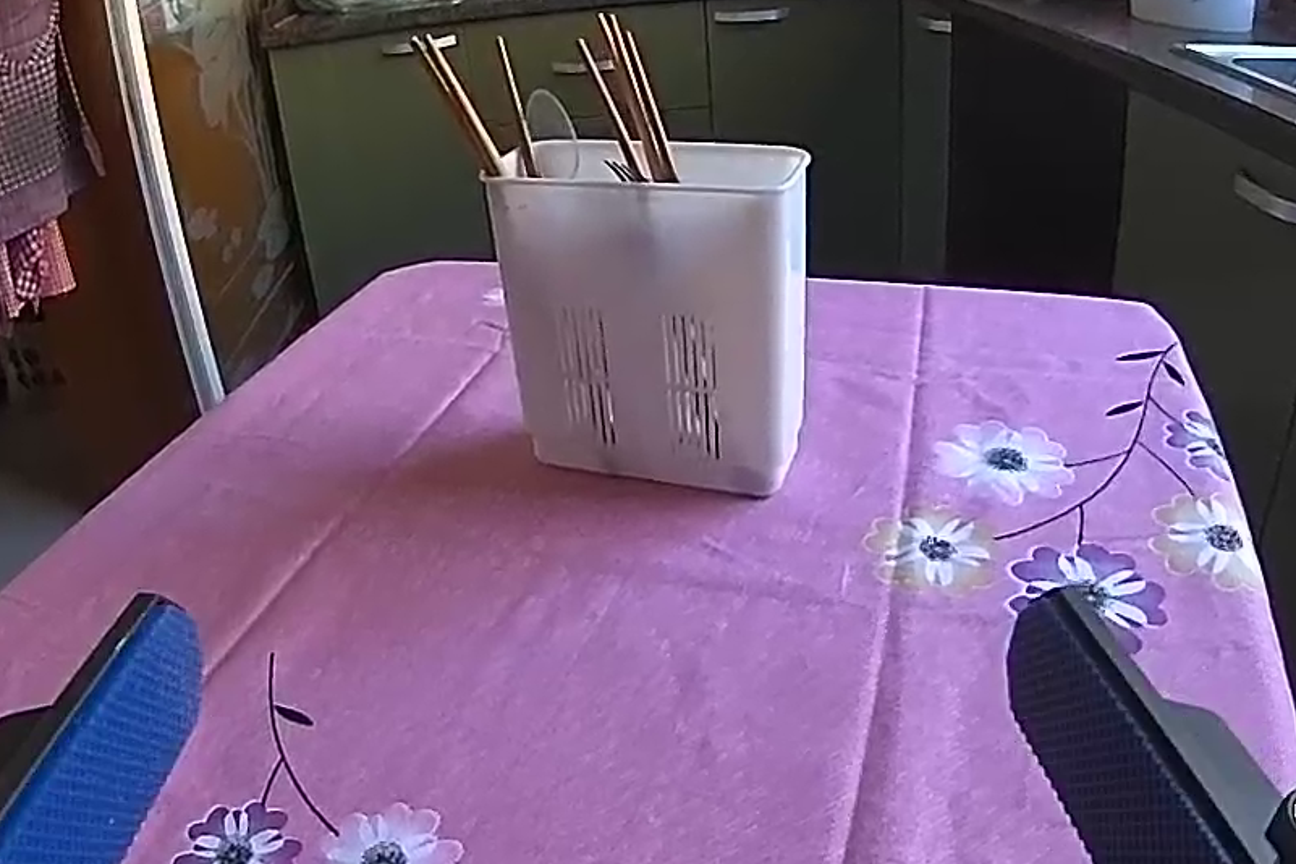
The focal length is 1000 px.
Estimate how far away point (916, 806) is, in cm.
30.1
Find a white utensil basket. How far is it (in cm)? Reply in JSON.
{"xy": [659, 308], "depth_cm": 44.6}
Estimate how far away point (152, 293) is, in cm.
148.4
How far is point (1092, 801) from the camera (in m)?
0.083
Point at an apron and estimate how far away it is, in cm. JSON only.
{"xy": [12, 131], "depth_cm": 129.9}
